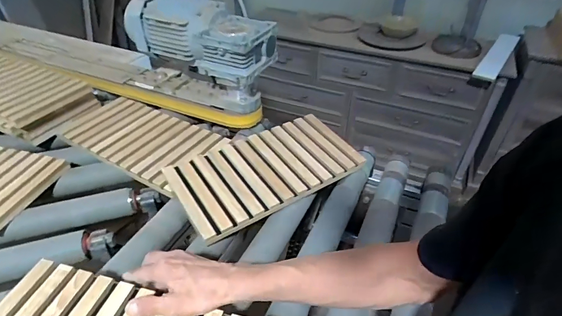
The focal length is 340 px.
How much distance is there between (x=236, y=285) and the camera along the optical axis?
1.311ft

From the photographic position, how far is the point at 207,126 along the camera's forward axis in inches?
32.54

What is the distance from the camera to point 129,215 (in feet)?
2.204

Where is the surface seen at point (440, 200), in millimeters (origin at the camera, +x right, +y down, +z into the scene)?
(311, 83, 670)

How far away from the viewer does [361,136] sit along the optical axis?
183.3 centimetres

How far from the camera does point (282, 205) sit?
2.012 ft

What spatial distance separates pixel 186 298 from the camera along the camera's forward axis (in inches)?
15.33

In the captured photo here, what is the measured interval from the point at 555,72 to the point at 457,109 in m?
0.362

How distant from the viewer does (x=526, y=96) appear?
140.0 centimetres

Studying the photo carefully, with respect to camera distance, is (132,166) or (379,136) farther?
(379,136)

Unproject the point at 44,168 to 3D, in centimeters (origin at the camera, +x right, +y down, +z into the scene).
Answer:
(-47.5, 2.1, 69.1)

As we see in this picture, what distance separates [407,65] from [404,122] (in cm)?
30.0

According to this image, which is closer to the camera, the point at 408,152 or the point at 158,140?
the point at 158,140

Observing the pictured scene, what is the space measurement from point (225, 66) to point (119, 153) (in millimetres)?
289

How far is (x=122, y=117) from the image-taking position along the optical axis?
2.712 ft

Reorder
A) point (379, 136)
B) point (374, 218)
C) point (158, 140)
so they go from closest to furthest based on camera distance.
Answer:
point (374, 218), point (158, 140), point (379, 136)

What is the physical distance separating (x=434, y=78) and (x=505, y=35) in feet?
1.339

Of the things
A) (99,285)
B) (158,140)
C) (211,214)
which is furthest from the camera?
(158,140)

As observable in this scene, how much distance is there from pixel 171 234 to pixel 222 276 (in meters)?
0.232

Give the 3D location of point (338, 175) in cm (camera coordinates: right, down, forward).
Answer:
(11.2, 3.5, 67.1)

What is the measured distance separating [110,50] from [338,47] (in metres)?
0.953

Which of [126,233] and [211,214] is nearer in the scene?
[211,214]

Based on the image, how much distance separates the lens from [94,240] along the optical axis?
1.949ft
